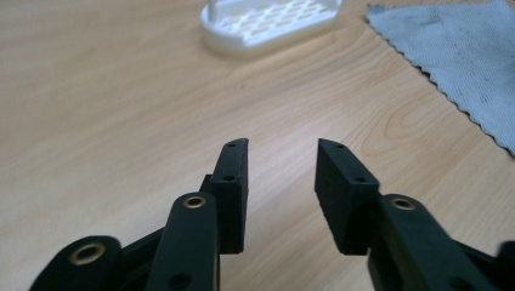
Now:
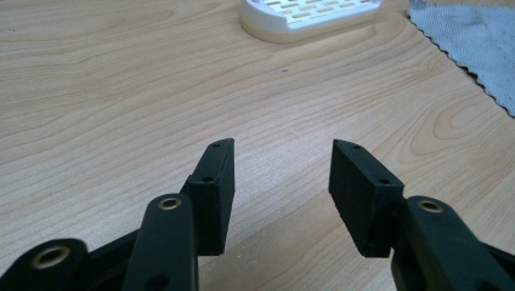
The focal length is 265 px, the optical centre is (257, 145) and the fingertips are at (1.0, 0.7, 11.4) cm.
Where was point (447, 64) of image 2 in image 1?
[402, 65]
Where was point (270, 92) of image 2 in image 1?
[229, 108]
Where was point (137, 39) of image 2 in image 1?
[107, 66]
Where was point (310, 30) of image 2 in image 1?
[268, 45]
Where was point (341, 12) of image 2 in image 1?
[300, 24]
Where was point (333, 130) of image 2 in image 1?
[287, 139]
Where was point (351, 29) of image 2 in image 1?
[311, 39]
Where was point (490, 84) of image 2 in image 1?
[442, 81]
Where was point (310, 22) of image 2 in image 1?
[267, 37]
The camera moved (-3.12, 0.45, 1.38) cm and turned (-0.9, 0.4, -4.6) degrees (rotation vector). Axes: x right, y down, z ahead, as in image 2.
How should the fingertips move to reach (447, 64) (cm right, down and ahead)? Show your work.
Match in image 1: (402, 65)
Lens distortion: small
With the camera's turn undone = (402, 65) rotated by (0.9, -0.4, 4.6) degrees = (406, 73)
Shift in x = 406 - 447 = -41 px
Pixels from centre = 406 - 257 = 149 px
Depth = (focal length × move right - pixels from centre × move ahead) / shift = (265 × (-3.12) - 149 × 1.38) / (-41) = (-826.8 - 205.62) / (-41) = -1032.42 / (-41) = 25.2 cm
Right of the camera ≈ 18.3 cm
Down from the camera ≈ -7.8 cm
Offset = (right, down, depth) - fingertips = (18.3, -7.8, 25.2) - (1.0, 0.7, 11.4) = (17.3, -8.5, 13.8) cm
Would closing now pinch that exact spot? no
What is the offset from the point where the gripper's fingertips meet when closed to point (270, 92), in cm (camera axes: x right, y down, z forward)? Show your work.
Match in image 1: (229, 108)
Lens distortion: small
With the camera's turn undone = (229, 108) rotated by (0.9, -0.4, 4.6) degrees = (230, 102)
Shift in x = 230 - 270 = -40 px
Pixels from centre = 230 - 257 = -27 px
Depth = (focal length × move right - pixels from centre × move ahead) / shift = (265 × (-3.12) - (-27) × 1.38) / (-40) = (-826.8 - (-37.26)) / (-40) = -789.54 / (-40) = 19.7 cm
Right of the camera = (x - centre x) × depth / focal length = (270 - 257) × 19.7 / 265 = 1.0 cm
Down from the camera = (y - centre y) × depth / focal length = (92 - 145) × 19.7 / 265 = -3.9 cm
Offset = (right, down, depth) - fingertips = (1.0, -3.9, 19.7) - (1.0, 0.7, 11.4) = (0.0, -4.6, 8.3) cm
Would closing now pinch that exact spot? no
